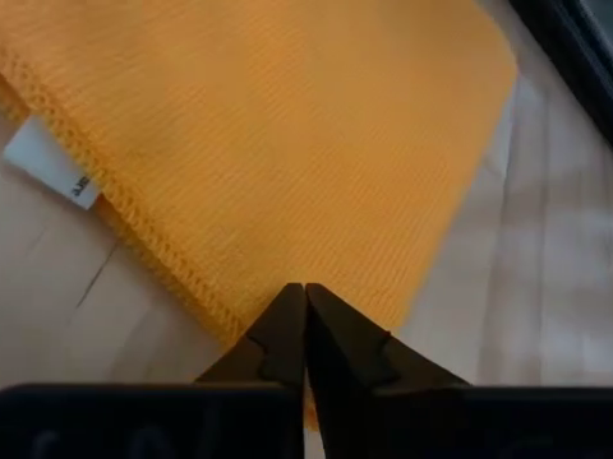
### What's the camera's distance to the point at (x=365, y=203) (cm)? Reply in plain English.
Close to 14.9 centimeters.

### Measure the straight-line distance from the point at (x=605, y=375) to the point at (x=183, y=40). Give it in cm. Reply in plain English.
Around 28.8 centimeters, point to point.

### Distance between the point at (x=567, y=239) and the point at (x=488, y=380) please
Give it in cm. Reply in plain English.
My estimate is 14.0 centimeters.

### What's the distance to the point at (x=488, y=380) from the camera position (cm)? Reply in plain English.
It's roughly 17.8 centimeters from the lens.

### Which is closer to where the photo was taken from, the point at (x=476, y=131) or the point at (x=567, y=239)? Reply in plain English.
Looks like the point at (x=476, y=131).

